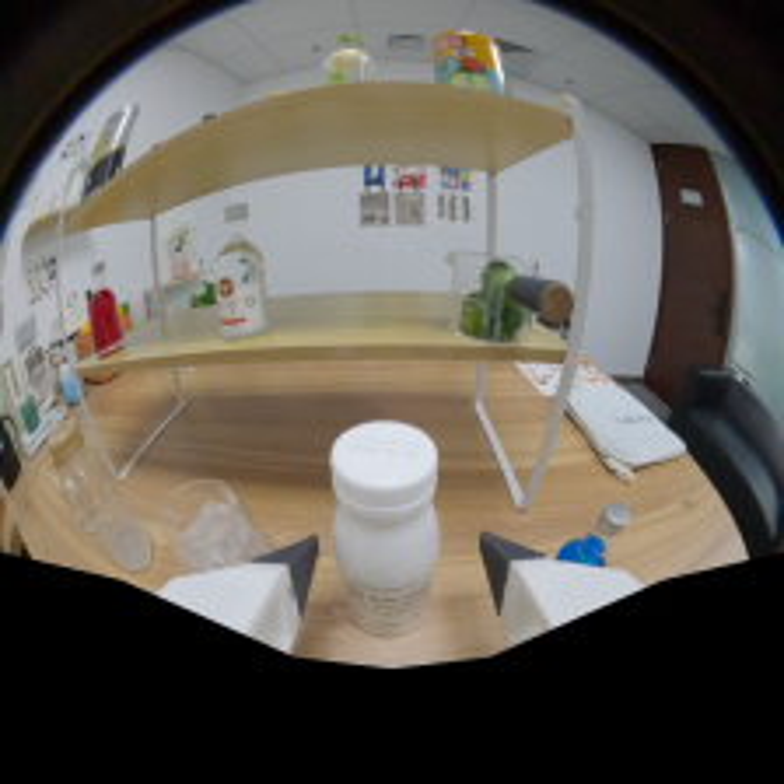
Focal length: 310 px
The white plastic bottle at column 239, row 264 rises 25.1 cm from the work surface.
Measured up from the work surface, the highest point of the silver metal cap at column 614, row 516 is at 10.0 cm.
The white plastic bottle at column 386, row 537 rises 15.1 cm from the work surface.
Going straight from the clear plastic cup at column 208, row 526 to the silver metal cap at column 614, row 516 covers 25.4 cm.
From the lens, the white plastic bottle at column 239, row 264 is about 17.1 cm away.
